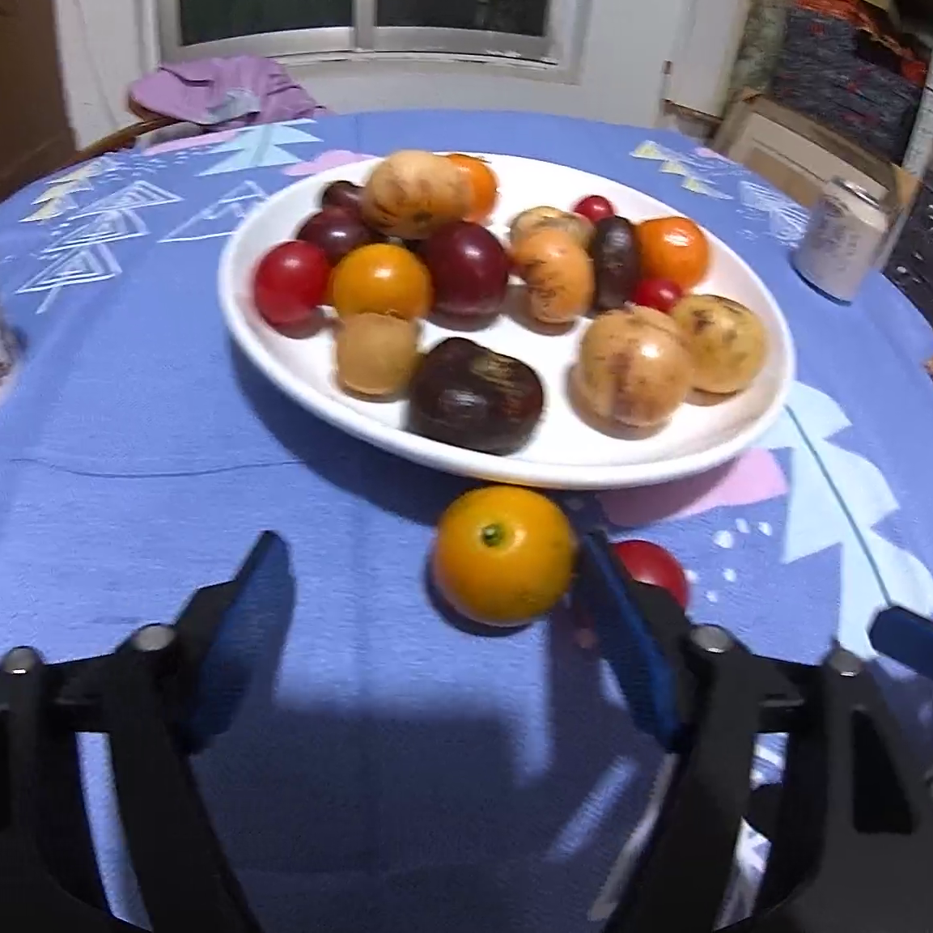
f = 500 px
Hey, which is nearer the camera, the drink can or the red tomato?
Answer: Depth-wise, of the drink can and the red tomato, the nearer is the red tomato.
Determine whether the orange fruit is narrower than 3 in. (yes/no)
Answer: yes
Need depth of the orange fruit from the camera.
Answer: The scene depth at the orange fruit is 4.3 in.
